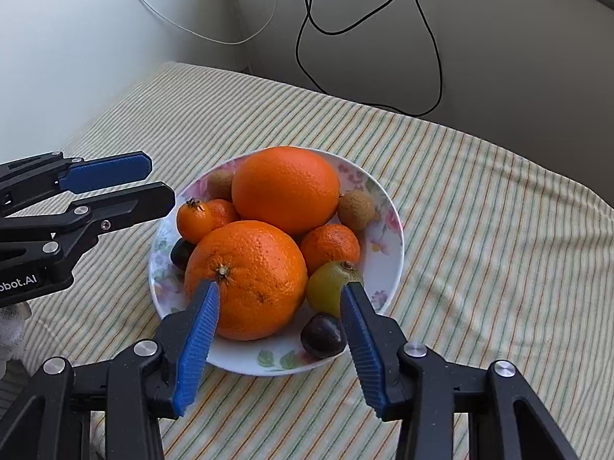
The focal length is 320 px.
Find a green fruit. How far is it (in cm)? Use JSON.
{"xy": [328, 287], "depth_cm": 16.6}
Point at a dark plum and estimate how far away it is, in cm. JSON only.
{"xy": [322, 336], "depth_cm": 15.4}
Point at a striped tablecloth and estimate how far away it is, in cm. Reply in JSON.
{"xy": [505, 243], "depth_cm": 20.2}
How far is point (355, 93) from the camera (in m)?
0.547
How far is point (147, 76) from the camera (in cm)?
47.5
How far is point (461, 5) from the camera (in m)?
0.307
